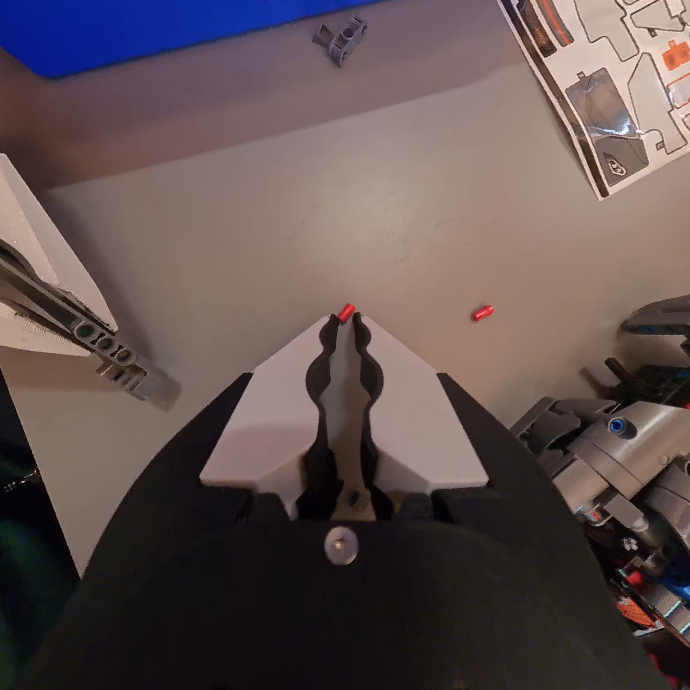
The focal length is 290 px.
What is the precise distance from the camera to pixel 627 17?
153 millimetres

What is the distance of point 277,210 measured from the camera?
15.3 cm

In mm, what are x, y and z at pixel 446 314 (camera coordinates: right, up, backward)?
(55, 16, -157)

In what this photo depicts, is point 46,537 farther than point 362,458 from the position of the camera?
Yes

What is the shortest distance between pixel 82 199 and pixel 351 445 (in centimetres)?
19.0

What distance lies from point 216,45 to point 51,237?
13.0cm

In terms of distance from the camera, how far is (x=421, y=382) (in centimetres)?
9.1

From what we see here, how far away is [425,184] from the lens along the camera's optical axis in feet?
0.506

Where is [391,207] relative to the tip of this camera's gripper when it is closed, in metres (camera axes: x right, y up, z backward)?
(0.024, 0.059, -0.002)

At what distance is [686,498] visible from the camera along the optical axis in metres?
0.105

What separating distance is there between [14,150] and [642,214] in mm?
331

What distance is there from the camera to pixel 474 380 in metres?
0.158

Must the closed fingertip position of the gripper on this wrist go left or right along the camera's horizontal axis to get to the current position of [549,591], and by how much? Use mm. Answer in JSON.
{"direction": "right", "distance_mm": 31}

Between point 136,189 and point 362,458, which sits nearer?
point 362,458

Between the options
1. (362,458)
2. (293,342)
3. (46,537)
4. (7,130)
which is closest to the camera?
(362,458)

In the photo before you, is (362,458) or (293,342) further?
(293,342)

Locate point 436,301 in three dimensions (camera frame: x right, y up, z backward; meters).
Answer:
(0.050, 0.024, -0.157)

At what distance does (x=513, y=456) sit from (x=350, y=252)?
0.120m

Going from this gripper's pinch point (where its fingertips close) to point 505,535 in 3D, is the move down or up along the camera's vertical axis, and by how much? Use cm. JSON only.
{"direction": "down", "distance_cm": 5.1}

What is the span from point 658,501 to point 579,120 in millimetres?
183

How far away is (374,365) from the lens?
0.098 meters

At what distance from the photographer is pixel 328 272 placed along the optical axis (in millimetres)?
155

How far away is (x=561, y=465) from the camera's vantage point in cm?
11.9

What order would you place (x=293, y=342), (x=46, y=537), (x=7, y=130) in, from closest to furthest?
(x=293, y=342), (x=7, y=130), (x=46, y=537)

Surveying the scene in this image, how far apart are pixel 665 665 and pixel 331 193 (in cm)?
26.5

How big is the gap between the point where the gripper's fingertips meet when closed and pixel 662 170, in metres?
0.189

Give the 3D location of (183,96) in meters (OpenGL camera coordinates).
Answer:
(-0.083, 0.128, -0.149)
